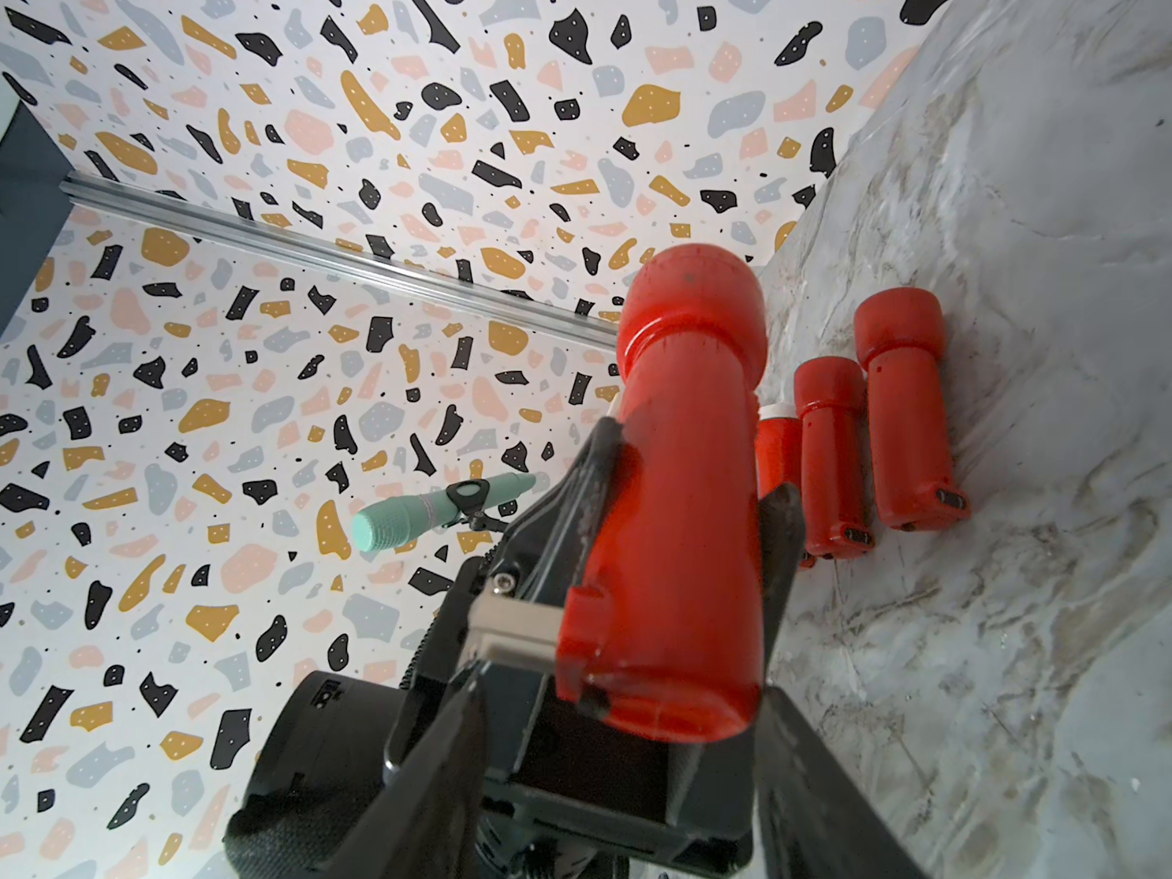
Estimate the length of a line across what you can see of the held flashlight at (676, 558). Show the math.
True size: about 12.0 cm
Opposite edges: (647, 738), (728, 251)
Apparent size = sqrt((728 - 647)^2 + (738 - 251)^2) = 494 px
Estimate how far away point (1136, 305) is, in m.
0.201
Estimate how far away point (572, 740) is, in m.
0.134
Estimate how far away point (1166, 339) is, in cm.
18.8
